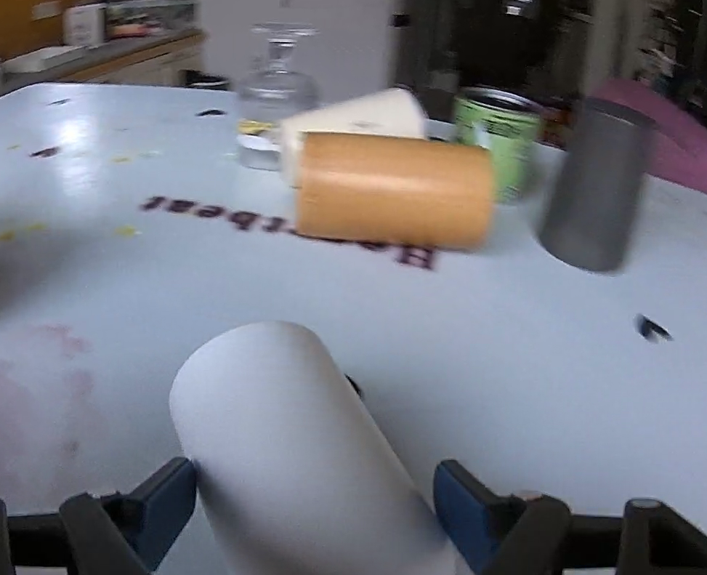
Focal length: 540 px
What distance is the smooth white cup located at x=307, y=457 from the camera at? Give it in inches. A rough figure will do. 5 in
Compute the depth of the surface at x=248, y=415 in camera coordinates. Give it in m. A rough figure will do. 0.13 m
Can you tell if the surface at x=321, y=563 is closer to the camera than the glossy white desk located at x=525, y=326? yes
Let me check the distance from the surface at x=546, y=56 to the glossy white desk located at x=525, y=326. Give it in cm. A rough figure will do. 420 cm
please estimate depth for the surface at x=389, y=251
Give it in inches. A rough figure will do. 14 in
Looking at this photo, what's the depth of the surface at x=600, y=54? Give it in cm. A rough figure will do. 229 cm
